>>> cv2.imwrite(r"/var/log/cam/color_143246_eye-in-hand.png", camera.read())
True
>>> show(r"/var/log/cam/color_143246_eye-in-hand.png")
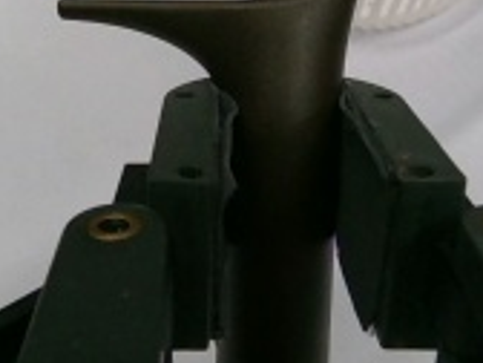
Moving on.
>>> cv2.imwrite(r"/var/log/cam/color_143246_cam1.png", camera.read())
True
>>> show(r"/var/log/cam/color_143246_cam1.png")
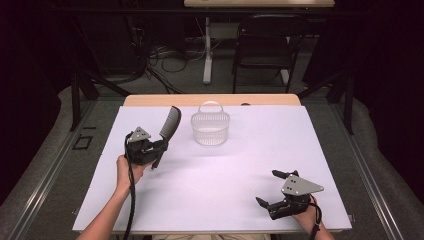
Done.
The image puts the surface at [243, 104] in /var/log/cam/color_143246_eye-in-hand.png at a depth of 9.6 centimeters.
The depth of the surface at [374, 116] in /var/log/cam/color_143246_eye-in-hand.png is 9.4 centimeters.
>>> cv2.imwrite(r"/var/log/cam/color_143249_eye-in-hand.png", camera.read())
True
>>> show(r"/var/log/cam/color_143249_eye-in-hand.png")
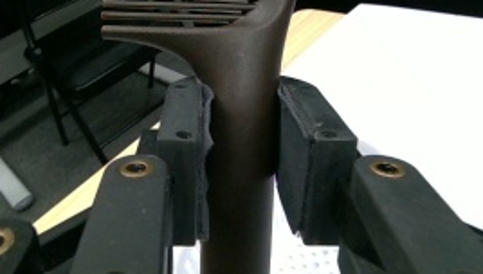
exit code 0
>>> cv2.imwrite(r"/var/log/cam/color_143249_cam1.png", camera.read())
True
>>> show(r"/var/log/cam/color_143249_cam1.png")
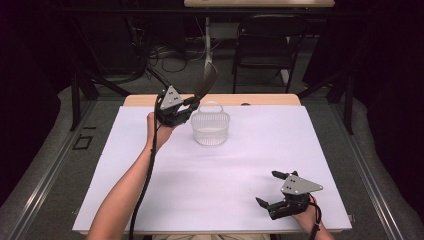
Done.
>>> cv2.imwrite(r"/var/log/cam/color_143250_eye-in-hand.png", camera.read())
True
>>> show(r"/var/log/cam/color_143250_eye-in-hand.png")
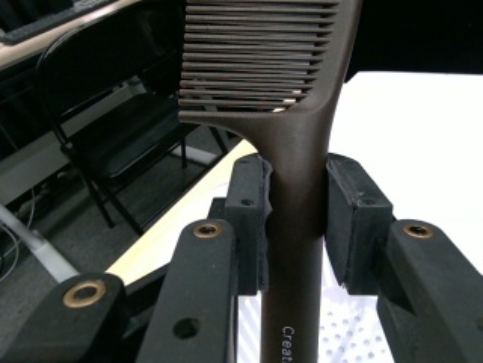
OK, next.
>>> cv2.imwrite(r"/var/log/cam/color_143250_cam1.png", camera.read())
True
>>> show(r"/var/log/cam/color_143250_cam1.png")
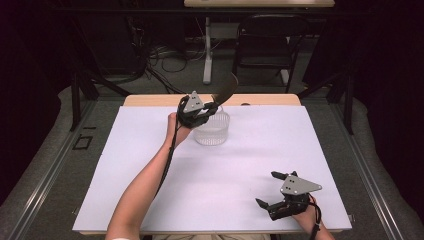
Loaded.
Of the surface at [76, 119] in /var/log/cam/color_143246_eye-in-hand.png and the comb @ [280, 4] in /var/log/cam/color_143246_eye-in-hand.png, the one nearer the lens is the comb @ [280, 4] in /var/log/cam/color_143246_eye-in-hand.png.
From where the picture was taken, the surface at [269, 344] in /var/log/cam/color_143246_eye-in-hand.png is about 10.2 centimeters away.
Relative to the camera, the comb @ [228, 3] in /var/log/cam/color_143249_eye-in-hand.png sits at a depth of 9.6 centimeters.
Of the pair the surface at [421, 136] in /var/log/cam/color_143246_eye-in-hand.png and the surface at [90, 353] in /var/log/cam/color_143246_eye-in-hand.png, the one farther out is the surface at [421, 136] in /var/log/cam/color_143246_eye-in-hand.png.
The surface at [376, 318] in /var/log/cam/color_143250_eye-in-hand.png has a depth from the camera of 21.0 centimeters.
